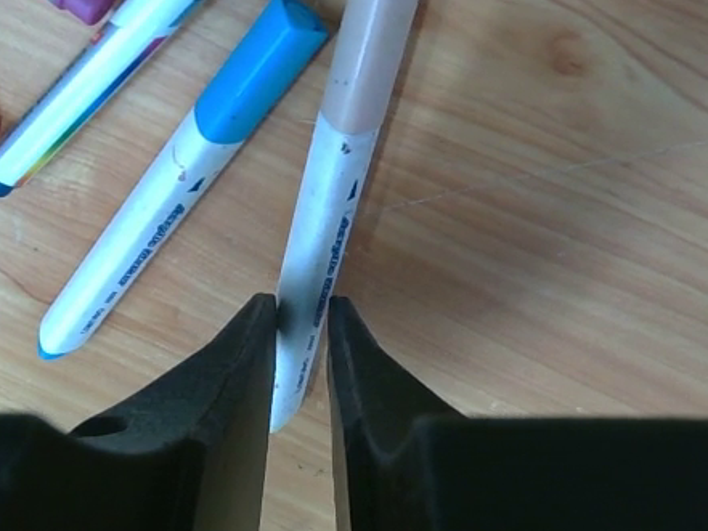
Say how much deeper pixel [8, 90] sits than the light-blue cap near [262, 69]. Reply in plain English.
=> It's 0.023 meters deeper.
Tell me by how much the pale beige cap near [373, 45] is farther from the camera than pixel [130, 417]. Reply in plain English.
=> Something like 0.031 meters.
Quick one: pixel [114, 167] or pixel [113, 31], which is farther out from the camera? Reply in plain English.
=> Looks like pixel [114, 167].
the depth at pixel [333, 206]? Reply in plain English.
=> Its depth is about 0.127 meters.
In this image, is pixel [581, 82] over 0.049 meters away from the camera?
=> yep
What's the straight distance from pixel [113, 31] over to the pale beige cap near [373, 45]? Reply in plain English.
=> Roughly 0.050 meters in a straight line.
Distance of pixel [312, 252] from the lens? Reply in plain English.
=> Maybe 0.133 meters.
